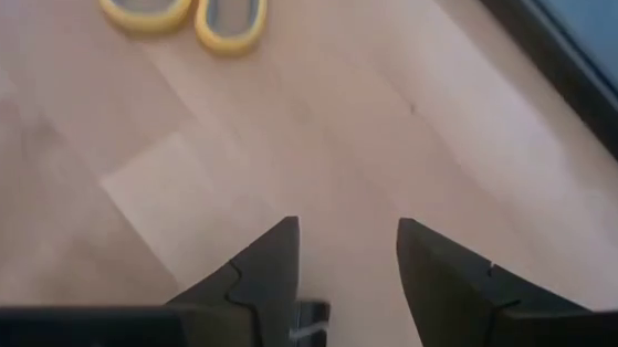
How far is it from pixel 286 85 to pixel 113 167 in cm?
8.4

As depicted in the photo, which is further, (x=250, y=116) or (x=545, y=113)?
(x=545, y=113)

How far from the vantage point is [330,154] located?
171 mm

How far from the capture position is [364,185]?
0.17m

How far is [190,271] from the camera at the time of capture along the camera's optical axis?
140 millimetres

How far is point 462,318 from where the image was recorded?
0.223 ft

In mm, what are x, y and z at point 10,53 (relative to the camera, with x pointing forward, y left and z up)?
(147, 119, 48)

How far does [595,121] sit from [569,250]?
0.290ft

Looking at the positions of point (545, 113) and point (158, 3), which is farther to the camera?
point (545, 113)

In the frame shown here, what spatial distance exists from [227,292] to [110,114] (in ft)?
0.39

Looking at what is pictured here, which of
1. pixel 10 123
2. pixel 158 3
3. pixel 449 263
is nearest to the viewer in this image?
pixel 449 263

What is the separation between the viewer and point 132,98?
15.4 cm

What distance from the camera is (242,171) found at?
15.7 centimetres

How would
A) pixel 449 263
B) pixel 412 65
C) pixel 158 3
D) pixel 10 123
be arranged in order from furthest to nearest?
pixel 412 65 > pixel 158 3 > pixel 10 123 > pixel 449 263

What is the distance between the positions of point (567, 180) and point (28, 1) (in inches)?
11.24

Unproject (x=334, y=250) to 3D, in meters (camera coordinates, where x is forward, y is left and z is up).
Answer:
(0.158, -0.011, -0.034)

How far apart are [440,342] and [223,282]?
49 millimetres

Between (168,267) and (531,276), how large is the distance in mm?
174

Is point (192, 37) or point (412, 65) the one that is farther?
point (412, 65)

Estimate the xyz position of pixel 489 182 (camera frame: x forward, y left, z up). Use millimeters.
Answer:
(190, -97, -5)

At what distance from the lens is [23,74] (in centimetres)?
14.6

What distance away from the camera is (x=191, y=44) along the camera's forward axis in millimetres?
168

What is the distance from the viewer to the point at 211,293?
0.203 ft
